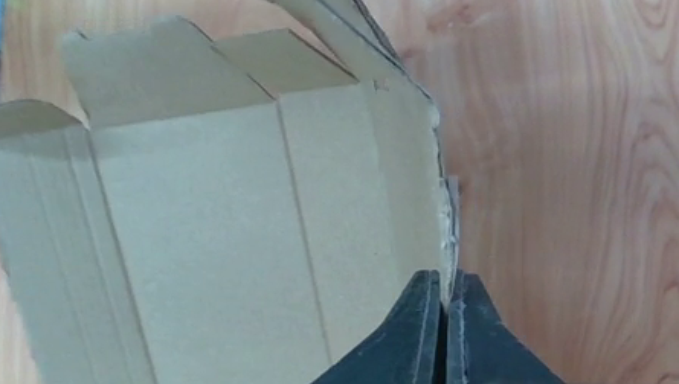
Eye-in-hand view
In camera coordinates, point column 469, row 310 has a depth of 11.2 cm.
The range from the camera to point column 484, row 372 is 8.5 cm.
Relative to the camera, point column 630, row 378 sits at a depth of 27.2 cm.
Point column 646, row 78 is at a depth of 29.7 cm.
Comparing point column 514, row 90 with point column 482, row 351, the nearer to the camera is point column 482, row 351.
